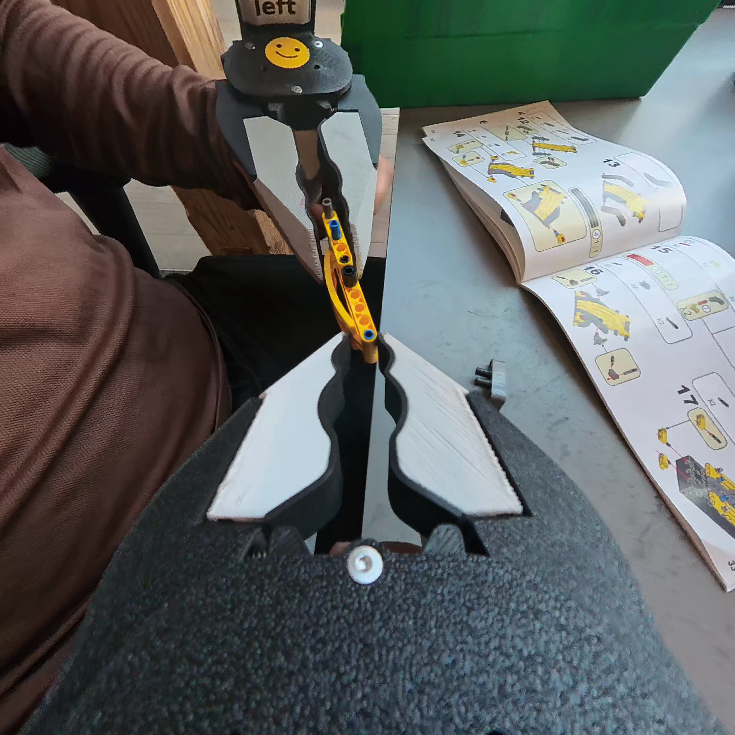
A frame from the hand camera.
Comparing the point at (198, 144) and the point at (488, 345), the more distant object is the point at (198, 144).
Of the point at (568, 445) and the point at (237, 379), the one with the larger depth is the point at (237, 379).
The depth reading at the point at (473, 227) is 0.235 metres.
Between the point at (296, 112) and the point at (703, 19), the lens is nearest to the point at (296, 112).
